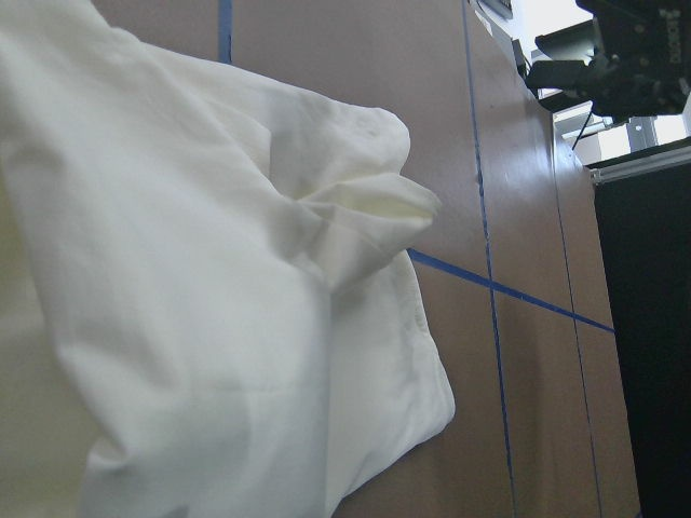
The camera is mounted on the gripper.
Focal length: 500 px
**Question:** Compare the depth of point [505, 406] and point [503, 59]; which is closer to the camera? Tell me briefly.
**Answer:** Of point [505, 406] and point [503, 59], the one in front from the camera's view is point [505, 406].

**Question:** Is point [371, 76] out past 0.3 meters from the camera? Answer yes or no.
**Answer:** yes

**Question:** Could you estimate how far point [613, 296] is from the camera in m? Roughly is fine. Tell me briefly.
**Answer:** Point [613, 296] sits 1.24 meters from the camera.

